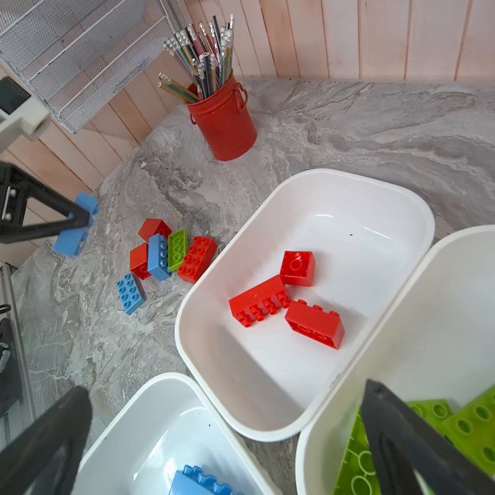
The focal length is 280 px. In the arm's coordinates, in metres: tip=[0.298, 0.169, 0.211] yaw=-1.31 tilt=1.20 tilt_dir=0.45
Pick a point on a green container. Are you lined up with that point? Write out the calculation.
Green container: pixel (488, 265)
Spot straight below the gripper: (304, 440)
Offset right in the picture ≈ 0.163 m
Offset up in the picture ≈ 0.106 m
Picture right, in the arm's axes = (cos(yaw), sin(yaw)) = (cos(-1.31), sin(-1.31)) = (0.258, -0.966)
Picture up, in the arm's axes = (-sin(yaw), cos(yaw)) = (0.966, 0.258)
Move = offset right × picture right + offset up × picture up = 0.163 × (0.258, -0.966) + 0.106 × (0.966, 0.258) = (0.144, -0.130) m
Goal = tip + move = (0.298, 0.169) + (0.144, -0.130) = (0.442, 0.039) m
Distance to move = √(0.144² + (-0.130)²) = 0.194 m
Lined up (within 0.02 m)? 0.194 ≥ 0.02, so no
